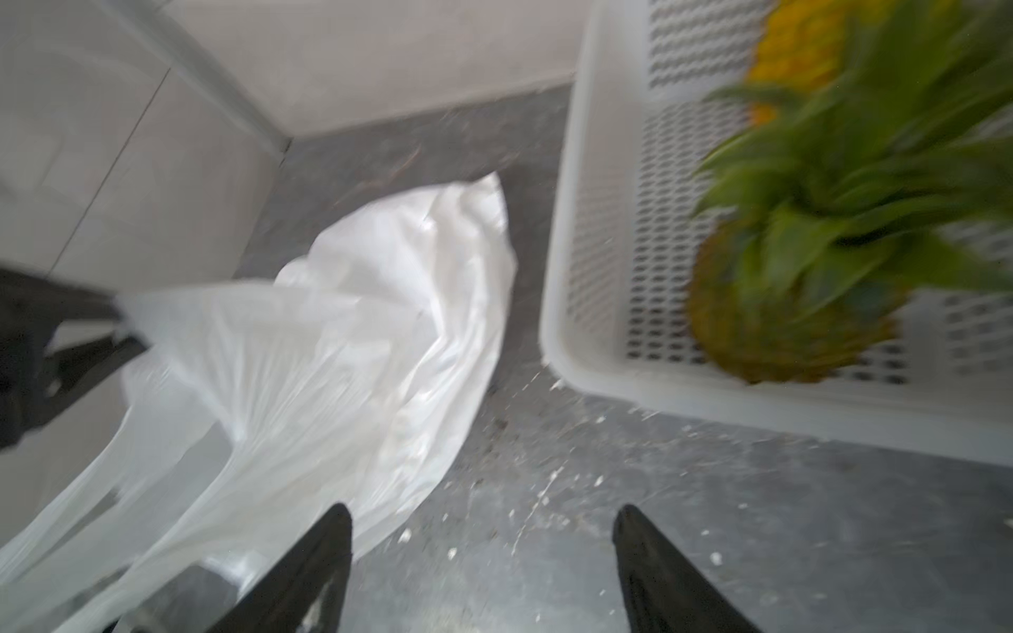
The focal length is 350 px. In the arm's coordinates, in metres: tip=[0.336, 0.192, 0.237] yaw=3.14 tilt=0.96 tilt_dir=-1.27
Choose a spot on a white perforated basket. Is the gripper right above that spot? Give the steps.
White perforated basket: at (634, 194)
Where the gripper would land: (598, 501)
Gap right in the picture ≈ 0.068 m
Gap up in the picture ≈ 0.258 m
Picture right, in the arm's axes = (cos(yaw), sin(yaw)) = (cos(3.14), sin(3.14)) = (-1.000, 0.002)
Picture up, in the arm's axes = (-sin(yaw), cos(yaw)) = (-0.002, -1.000)
Move = gap right × picture right + gap up × picture up = 0.068 × (-1.000, 0.002) + 0.258 × (-0.002, -1.000) = (-0.069, -0.258) m
Goal = tip + move = (0.336, 0.192) + (-0.069, -0.258) = (0.267, -0.066) m
Distance to move = √((-0.069)² + (-0.258)²) = 0.267 m
Lined up (within 0.02 m)? 0.267 ≥ 0.02, so no
